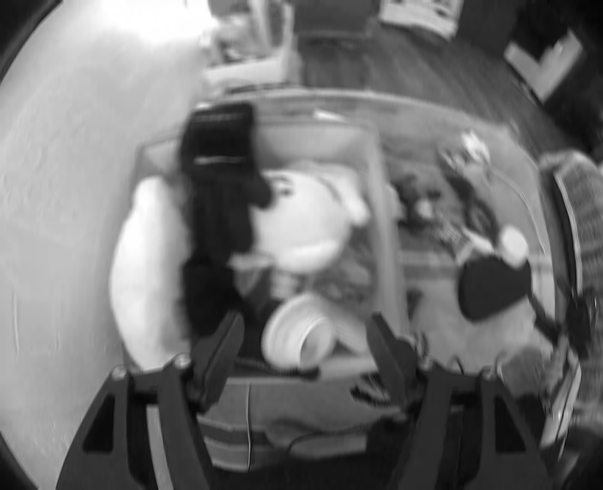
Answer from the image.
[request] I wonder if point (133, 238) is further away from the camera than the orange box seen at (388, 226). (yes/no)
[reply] No
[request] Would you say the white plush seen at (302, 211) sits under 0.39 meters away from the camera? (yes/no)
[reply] Yes
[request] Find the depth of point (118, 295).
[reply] About 0.158 meters
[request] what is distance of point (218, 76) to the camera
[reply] About 0.416 meters
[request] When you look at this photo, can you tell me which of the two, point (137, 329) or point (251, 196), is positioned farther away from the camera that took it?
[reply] Point (251, 196)
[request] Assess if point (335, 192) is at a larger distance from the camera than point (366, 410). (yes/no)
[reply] No
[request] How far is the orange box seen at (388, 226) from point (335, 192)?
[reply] About 0.072 meters
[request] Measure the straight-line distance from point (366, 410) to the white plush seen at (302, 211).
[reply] About 0.320 meters
